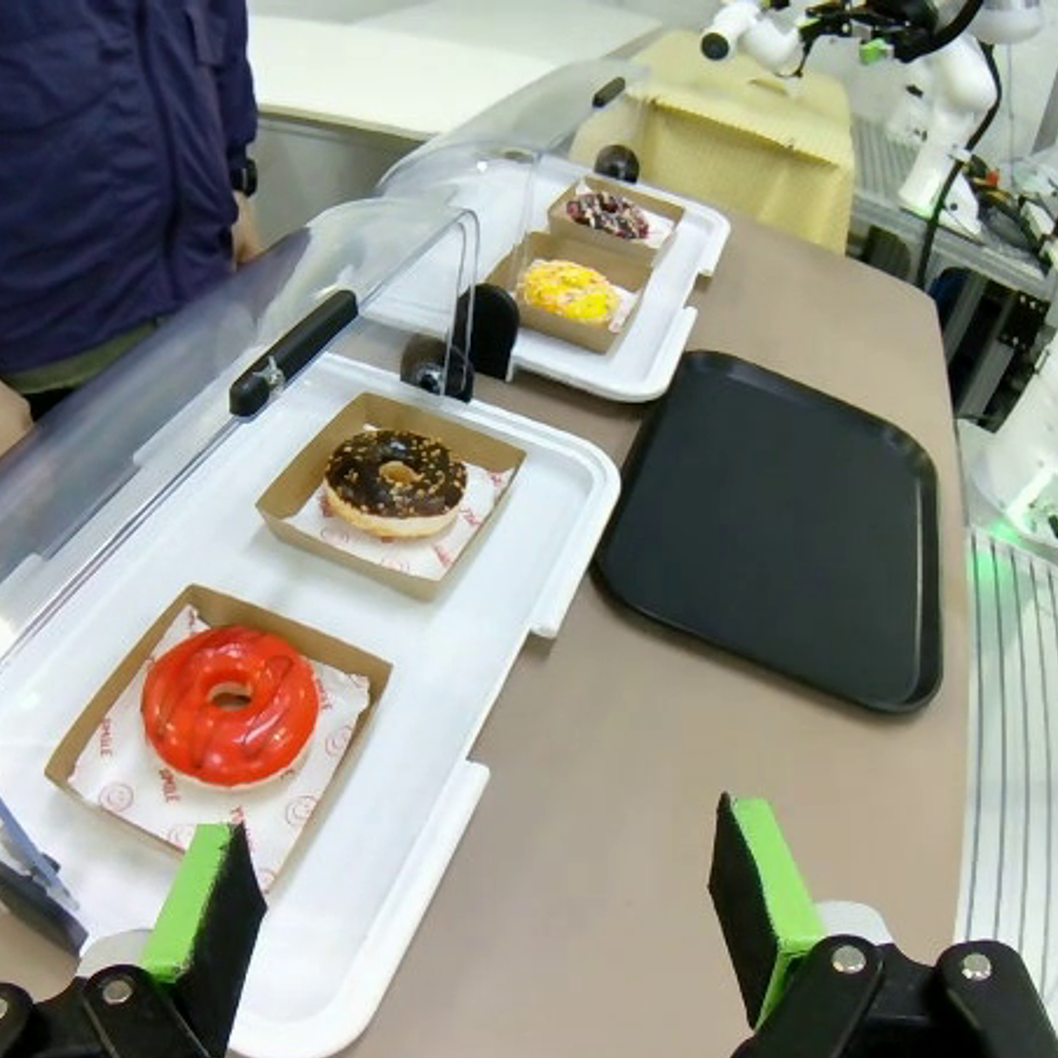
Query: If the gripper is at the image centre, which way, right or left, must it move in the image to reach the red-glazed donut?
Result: Left.
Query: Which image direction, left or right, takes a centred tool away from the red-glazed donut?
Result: Right.
